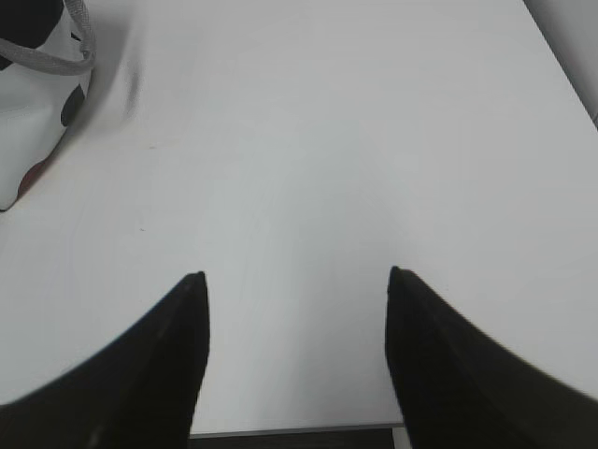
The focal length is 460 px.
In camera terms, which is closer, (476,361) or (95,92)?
(476,361)

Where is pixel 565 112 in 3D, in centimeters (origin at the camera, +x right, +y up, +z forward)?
(25.4, 9.1, 44.3)

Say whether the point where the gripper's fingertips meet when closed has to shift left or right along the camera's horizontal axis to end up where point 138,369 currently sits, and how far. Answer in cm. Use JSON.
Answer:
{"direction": "left", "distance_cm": 2.5}

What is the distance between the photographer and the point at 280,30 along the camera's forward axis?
52.9 cm

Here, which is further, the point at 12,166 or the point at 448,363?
the point at 12,166

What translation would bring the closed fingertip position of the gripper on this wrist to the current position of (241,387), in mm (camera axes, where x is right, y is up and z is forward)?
(-39, -97, 192)

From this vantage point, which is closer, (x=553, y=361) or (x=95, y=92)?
(x=553, y=361)

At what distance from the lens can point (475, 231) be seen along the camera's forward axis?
1.225 feet

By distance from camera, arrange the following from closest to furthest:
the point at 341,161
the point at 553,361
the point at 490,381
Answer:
the point at 490,381 → the point at 553,361 → the point at 341,161

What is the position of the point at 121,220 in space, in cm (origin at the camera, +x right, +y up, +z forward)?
(-15.3, -1.1, 39.2)

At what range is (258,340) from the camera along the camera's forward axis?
33.0 centimetres

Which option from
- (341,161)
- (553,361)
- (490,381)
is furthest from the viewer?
(341,161)

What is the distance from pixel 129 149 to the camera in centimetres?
43.7

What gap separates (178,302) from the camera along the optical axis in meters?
0.098

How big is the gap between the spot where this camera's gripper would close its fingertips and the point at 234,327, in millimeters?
229

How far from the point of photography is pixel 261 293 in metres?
0.350

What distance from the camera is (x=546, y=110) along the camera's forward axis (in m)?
0.445

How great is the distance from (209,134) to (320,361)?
0.239m

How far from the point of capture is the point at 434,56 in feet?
1.621

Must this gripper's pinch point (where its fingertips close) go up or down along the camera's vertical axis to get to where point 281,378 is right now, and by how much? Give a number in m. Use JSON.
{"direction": "down", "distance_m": 0.092}

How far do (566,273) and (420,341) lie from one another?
1.032 feet

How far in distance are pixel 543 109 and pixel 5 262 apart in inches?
19.58

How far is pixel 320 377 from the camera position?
31.5 centimetres

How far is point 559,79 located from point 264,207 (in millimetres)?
329

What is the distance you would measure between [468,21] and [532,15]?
92 millimetres

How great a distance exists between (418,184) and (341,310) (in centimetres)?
13.5

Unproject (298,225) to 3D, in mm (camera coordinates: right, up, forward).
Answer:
(-2, -15, 382)
